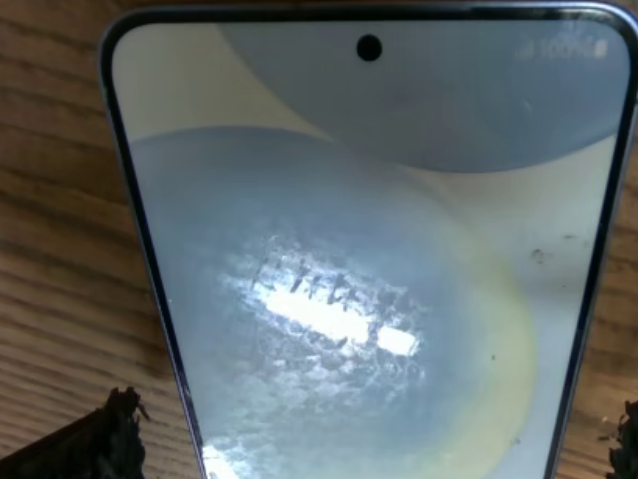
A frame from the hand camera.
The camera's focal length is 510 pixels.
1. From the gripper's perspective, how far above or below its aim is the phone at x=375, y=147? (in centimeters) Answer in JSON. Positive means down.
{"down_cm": -5.3}
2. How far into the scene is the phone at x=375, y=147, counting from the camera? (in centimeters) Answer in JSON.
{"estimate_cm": 7.6}
